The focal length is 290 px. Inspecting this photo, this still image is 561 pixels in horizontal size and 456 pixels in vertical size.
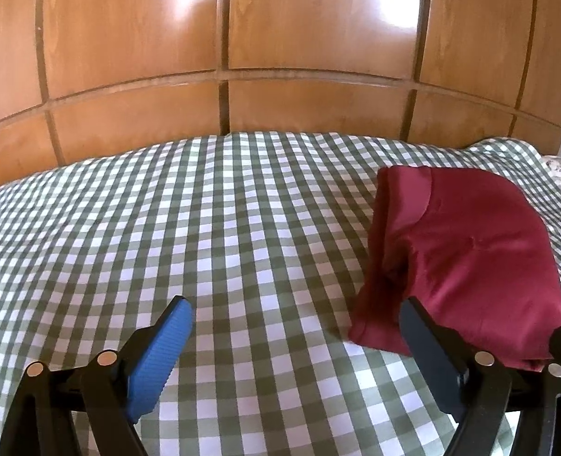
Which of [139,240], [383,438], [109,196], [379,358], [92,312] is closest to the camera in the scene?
[383,438]

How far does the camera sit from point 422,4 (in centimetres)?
39.9

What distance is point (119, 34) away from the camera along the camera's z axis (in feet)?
1.27

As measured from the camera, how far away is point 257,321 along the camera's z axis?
239 mm

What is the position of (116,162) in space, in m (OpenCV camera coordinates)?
(-0.306, -0.118, 0.462)

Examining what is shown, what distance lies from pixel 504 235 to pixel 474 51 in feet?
1.78

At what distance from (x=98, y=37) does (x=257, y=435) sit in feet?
2.11

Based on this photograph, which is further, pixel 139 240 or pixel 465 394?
pixel 139 240

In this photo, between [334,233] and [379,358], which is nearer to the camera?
[379,358]

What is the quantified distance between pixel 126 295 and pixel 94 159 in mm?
377

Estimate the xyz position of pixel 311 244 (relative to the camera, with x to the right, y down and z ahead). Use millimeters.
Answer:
(33, 18, 314)

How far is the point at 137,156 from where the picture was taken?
1.569 ft

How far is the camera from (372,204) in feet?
1.25

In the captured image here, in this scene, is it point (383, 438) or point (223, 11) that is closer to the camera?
point (383, 438)

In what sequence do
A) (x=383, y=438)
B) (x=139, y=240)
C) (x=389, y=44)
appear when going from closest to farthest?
(x=383, y=438)
(x=139, y=240)
(x=389, y=44)

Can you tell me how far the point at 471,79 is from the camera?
511 mm

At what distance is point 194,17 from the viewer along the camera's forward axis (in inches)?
15.74

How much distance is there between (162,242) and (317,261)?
180 mm

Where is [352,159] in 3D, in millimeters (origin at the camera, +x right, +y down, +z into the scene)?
(124, -118, 478)

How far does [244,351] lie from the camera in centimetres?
21.6

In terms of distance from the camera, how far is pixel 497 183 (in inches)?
10.84

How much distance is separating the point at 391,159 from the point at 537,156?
0.45 meters

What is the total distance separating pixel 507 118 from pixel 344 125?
1.669 feet
